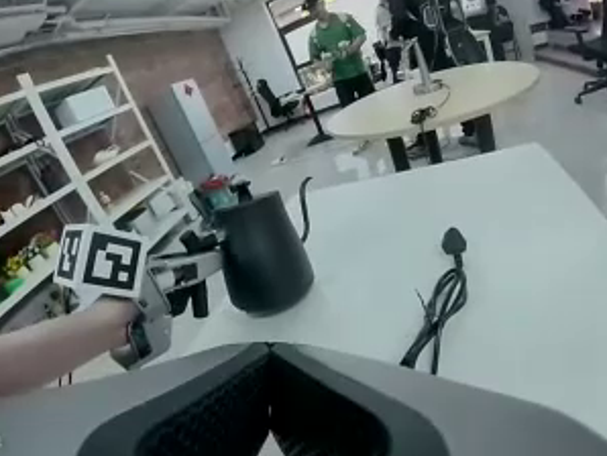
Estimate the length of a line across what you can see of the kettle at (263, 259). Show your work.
True size ≈ 17.4 cm
Edges: (262, 193), (265, 315)
Apparent size = sqrt((265 - 262)^2 + (315 - 193)^2) = 122 px
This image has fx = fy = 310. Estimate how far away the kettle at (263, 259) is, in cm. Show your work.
Depth = focal length * true size / apparent size = 310 * 17.4 / 122 = 44.2 cm
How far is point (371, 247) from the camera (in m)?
0.494
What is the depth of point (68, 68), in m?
3.045
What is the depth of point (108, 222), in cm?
251.2
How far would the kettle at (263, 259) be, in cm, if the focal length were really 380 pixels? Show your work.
Depth = focal length * true size / apparent size = 380 * 17.4 / 122 = 54.2 cm
